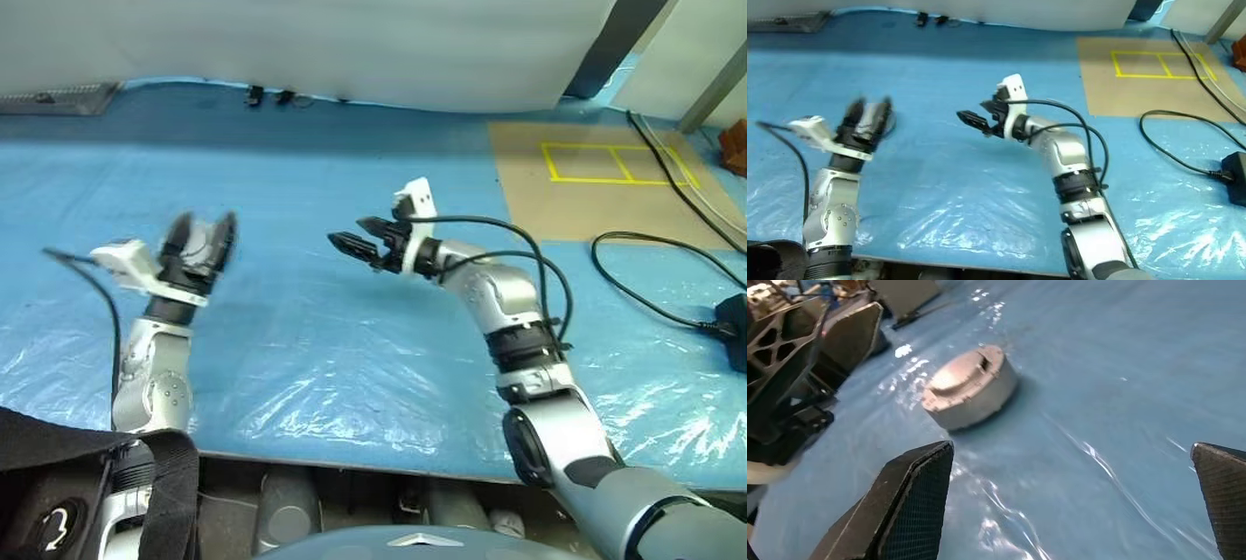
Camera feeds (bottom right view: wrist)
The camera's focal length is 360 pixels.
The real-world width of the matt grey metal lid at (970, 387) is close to 8.7cm.
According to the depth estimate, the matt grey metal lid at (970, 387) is 31.7cm from the camera.
